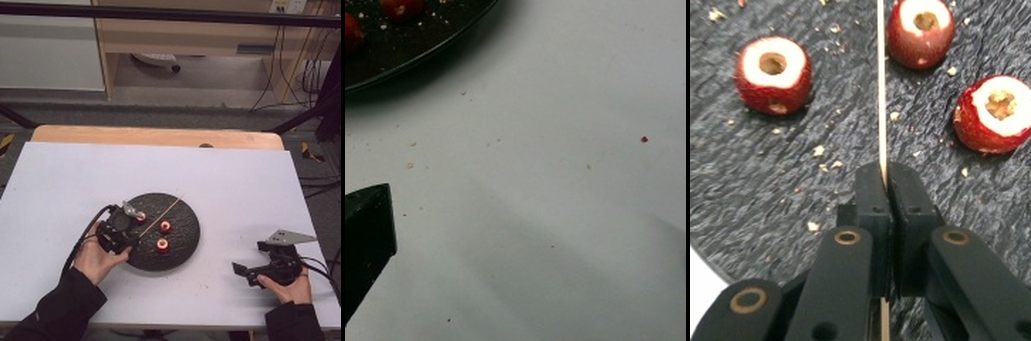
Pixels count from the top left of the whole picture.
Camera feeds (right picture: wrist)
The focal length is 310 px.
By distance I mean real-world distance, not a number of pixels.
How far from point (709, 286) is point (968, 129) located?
12.3cm

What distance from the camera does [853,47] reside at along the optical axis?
5.66 inches

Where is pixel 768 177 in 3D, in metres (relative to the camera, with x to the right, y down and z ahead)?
(-0.037, 0.003, 0.124)

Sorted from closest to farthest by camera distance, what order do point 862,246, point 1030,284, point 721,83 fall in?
point 862,246, point 1030,284, point 721,83

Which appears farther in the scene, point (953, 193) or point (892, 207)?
point (953, 193)

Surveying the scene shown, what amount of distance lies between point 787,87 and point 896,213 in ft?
0.216

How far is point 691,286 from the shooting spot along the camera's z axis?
0.126m

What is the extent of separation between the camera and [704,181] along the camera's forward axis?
11.7cm

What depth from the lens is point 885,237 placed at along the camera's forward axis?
0.078 metres

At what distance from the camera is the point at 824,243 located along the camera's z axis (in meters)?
0.069

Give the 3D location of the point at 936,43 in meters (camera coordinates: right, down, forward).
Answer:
(0.031, -0.053, 0.128)

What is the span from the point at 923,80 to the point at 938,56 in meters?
0.012

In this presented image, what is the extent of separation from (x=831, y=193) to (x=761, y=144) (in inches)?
1.42

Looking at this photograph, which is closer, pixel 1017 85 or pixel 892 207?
pixel 892 207

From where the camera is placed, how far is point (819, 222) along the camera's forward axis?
0.395 ft

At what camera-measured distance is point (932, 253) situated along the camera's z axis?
70mm

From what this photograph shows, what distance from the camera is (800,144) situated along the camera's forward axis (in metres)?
0.131
